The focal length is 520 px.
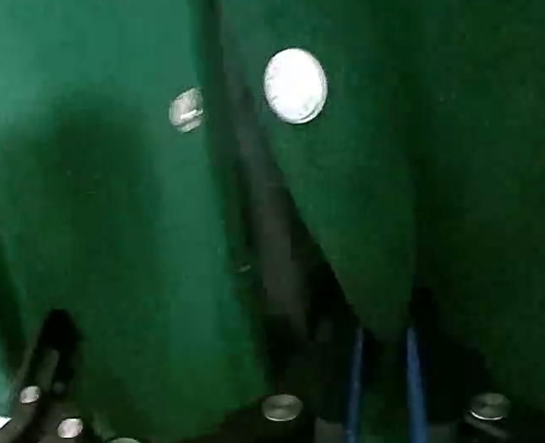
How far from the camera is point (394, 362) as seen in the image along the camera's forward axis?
0.111 meters

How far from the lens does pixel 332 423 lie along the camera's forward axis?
0.282ft

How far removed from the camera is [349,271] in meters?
0.110

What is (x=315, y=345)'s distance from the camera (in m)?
0.112

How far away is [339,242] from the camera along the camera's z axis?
0.359 feet

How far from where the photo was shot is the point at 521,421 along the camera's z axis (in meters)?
0.074

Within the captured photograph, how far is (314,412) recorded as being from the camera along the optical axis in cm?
8.9

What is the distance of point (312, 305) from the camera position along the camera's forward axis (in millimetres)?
123

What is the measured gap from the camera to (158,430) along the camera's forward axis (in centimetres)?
15.3
